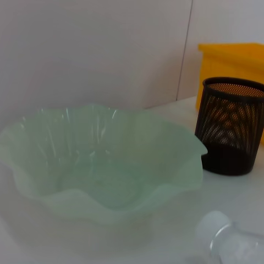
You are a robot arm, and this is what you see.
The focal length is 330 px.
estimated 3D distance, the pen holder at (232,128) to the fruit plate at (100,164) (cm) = 16
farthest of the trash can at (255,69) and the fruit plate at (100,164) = trash can
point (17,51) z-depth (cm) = 39
